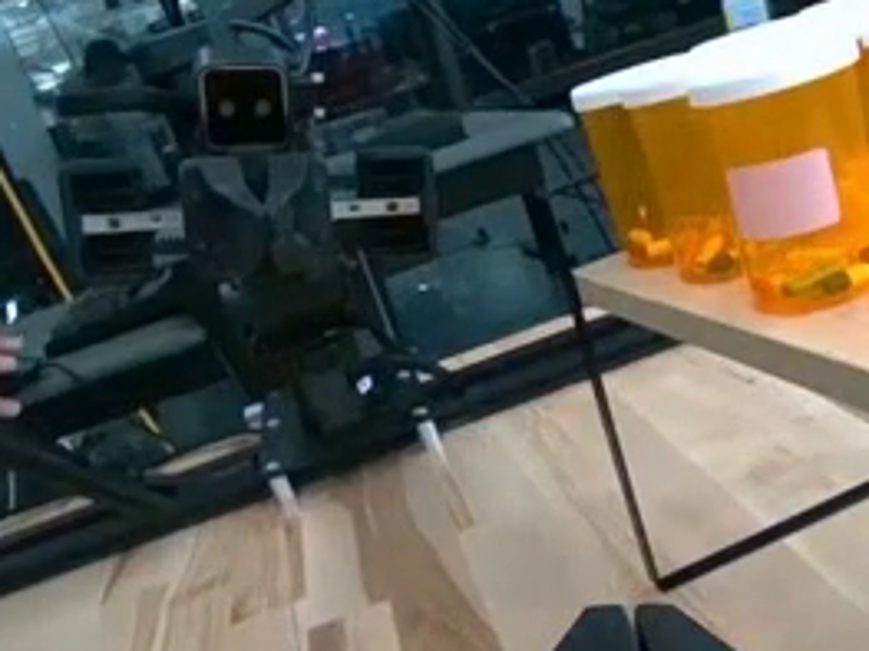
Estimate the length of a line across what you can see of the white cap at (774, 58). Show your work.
Actual span ~ 4.0 cm
Endpoints: (692, 83), (848, 37)
Span in the image = sqrt((848 - 692)**2 + (83 - 37)**2) = 163 px
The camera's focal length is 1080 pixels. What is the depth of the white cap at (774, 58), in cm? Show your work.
Depth = focal length * actual span / span in the image = 1080 * 4.0 / 163 = 26.5 cm
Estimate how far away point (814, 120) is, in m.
0.269
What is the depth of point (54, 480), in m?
0.704
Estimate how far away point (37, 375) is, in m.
1.044
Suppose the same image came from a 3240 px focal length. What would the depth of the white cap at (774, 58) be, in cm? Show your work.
Depth = focal length * actual span / span in the image = 3240 * 4.0 / 163 = 79.5 cm
